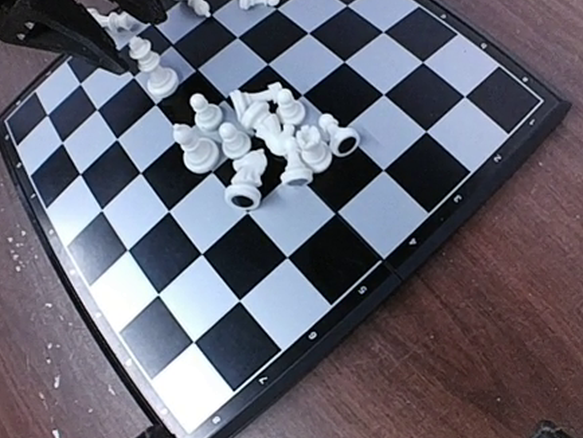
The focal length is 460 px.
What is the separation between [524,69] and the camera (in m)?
0.226

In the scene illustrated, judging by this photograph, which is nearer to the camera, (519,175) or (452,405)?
(452,405)

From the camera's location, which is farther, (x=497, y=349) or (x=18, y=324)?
(x=18, y=324)

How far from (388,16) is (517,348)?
0.664 ft

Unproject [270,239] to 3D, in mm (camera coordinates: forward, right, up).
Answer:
(225, -10, -10)

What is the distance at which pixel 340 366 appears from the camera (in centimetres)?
21.7

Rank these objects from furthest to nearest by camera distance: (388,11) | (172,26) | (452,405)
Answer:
(172,26) → (388,11) → (452,405)

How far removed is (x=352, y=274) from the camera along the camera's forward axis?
8.39 inches

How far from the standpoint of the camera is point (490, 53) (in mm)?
234

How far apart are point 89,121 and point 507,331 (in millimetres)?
274

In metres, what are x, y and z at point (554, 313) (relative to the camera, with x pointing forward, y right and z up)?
(0.203, 0.133, -0.050)

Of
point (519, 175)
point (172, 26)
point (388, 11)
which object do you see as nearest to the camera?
point (519, 175)

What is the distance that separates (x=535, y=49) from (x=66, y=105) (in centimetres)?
31.2

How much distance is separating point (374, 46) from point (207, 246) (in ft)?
0.478

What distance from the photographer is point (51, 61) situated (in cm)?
32.2

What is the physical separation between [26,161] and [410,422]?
0.928 feet

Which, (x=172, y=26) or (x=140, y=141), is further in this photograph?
(x=172, y=26)

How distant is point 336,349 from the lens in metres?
0.220

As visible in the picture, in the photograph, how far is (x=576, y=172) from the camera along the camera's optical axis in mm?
221

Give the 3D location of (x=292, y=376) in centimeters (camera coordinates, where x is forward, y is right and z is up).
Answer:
(20.5, -0.1, -7.4)

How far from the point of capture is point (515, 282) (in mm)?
212

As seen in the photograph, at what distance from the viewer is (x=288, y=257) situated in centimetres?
22.1

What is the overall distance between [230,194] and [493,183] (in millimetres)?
132
